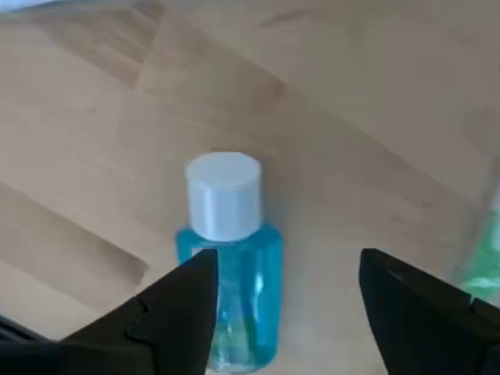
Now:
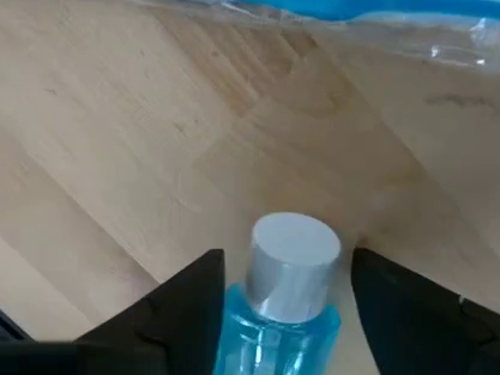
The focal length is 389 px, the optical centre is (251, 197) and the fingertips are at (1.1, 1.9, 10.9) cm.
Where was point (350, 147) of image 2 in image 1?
[222, 84]
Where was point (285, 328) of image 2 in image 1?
[235, 245]
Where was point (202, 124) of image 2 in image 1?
[108, 103]
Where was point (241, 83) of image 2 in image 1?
[123, 59]
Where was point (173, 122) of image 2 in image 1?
[86, 110]
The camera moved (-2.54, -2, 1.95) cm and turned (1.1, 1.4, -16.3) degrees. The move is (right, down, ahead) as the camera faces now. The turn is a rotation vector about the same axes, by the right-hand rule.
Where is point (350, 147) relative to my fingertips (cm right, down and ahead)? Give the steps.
Match in image 1: (222, 84)
Lens distortion: small
Corrected for the turn = (222, 84) rotated by (-1.1, -1.4, 16.3) degrees = (244, 87)
Parallax in x = 244 - 350 = -106 px
Pixels from centre = 244 - 251 = -7 px
Depth = (focal length × move right - pixels from centre × move ahead) / parallax = (389 × (-2.54) - (-7) × 1.95) / (-106) = (-988.06 - (-13.65)) / (-106) = -974.41 / (-106) = 9.2 cm
Right of the camera = (x - centre x) × depth / focal length = (350 - 251) × 9.2 / 389 = 2.3 cm
Down from the camera = (y - centre y) × depth / focal length = (147 - 197) × 9.2 / 389 = -1.2 cm
Offset = (right, down, depth) - fingertips = (2.3, -1.2, 9.2) - (1.1, 1.9, 10.9) = (1.2, -3.1, -1.7) cm
Between the fingers? no
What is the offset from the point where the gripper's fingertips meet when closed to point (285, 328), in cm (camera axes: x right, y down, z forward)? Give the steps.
Match in image 1: (235, 245)
Lens distortion: small
Corrected for the turn = (235, 245) rotated by (-1.1, -1.4, 16.3) degrees = (212, 245)
Parallax in y = 245 - 328 = -83 px
Pixels from centre = 245 - 197 = 48 px
Depth = (focal length × move down - pixels from centre × move ahead) / parallax = (389 × (-2) - 48 × 1.95) / (-83) = (-778 - 93.6) / (-83) = -871.6 / (-83) = 10.5 cm
Right of the camera = (x - centre x) × depth / focal length = (285 - 251) × 10.5 / 389 = 0.9 cm
Down from the camera = (y - centre y) × depth / focal length = (328 - 197) × 10.5 / 389 = 3.5 cm
Offset = (right, down, depth) - fingertips = (0.9, 3.5, 10.5) - (1.1, 1.9, 10.9) = (-0.2, 1.6, -0.4) cm
Between the fingers? maybe
